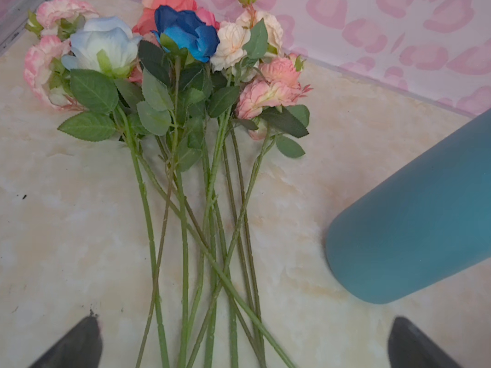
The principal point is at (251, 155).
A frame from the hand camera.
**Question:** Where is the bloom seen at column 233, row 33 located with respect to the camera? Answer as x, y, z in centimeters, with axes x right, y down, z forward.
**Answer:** (-1.1, -14.8, 39.1)

